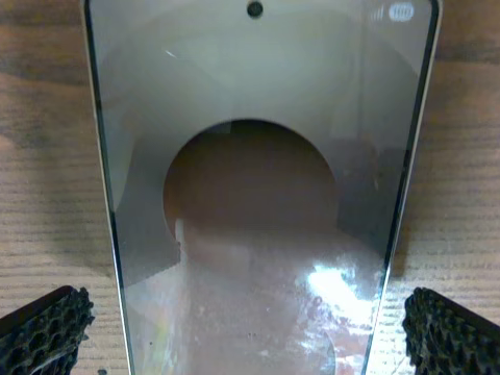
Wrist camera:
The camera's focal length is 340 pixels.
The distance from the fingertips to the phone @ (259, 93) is six centimetres.
